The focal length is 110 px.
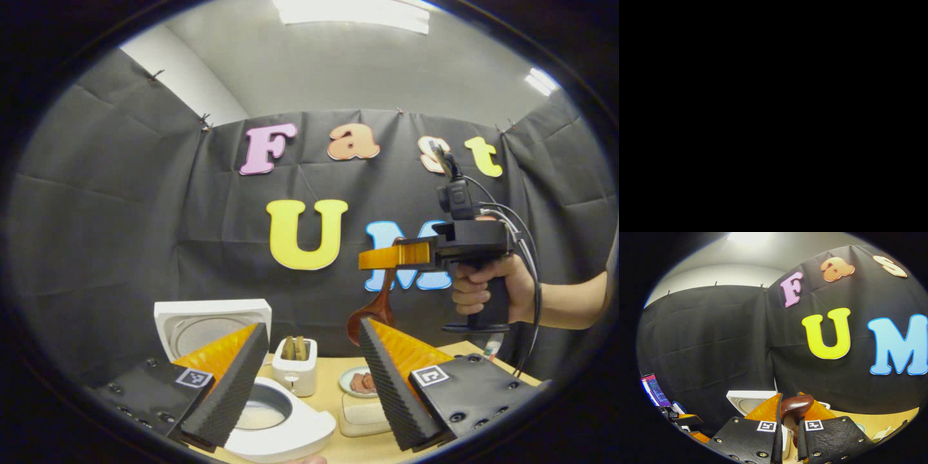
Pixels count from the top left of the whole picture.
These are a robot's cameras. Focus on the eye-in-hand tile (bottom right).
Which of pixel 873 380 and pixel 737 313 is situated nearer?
pixel 873 380

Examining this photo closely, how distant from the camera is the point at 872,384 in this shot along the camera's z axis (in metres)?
0.286

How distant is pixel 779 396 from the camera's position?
12.7cm

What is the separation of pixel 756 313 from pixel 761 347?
40.9 centimetres

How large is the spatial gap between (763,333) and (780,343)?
254 mm

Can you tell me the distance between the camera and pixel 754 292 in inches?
43.62

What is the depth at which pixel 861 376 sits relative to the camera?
0.343 meters

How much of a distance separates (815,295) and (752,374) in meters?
0.927

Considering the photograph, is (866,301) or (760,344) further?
(760,344)

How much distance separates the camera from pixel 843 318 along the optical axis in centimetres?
40.5

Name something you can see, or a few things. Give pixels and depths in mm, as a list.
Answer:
- wooden spoon [795,407]: 75 mm

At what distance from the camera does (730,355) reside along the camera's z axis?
905 mm

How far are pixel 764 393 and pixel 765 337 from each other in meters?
0.769

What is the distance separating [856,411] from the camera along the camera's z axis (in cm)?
33.9

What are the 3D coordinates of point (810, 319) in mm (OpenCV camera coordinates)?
(222, -196, 573)

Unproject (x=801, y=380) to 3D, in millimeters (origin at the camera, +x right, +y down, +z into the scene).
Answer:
(202, 284, 719)

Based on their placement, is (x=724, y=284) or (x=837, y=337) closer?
(x=837, y=337)

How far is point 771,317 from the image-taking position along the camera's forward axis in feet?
3.157
